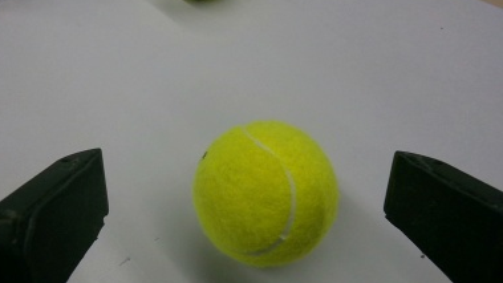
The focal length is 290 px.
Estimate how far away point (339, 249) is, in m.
0.158
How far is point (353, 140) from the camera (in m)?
0.195
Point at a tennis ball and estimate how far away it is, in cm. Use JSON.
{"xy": [266, 197], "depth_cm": 10.5}
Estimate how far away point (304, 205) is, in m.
0.107
